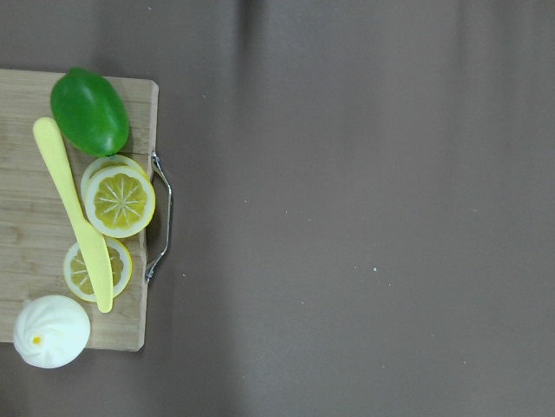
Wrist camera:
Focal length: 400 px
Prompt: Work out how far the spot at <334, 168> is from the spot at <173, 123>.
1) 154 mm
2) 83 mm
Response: 1)

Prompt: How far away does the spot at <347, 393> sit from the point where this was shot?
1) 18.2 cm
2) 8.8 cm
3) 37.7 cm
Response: 3)

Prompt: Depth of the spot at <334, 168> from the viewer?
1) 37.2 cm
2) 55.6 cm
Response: 1)

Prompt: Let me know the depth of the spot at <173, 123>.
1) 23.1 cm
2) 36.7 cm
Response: 2)

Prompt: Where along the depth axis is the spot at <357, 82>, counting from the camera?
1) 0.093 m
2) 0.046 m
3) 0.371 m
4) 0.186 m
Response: 3)

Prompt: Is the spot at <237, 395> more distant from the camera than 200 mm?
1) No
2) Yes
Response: 2)

